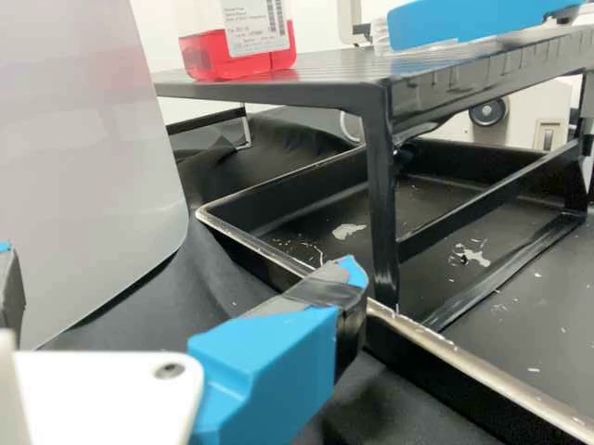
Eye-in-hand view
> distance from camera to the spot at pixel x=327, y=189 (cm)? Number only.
44.3
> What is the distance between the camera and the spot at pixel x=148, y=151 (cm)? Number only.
33.5
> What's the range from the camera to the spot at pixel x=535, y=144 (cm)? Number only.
48.1
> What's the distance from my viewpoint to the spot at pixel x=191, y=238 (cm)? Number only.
35.4
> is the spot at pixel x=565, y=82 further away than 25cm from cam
yes
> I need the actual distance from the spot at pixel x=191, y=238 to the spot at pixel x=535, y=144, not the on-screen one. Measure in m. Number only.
0.399
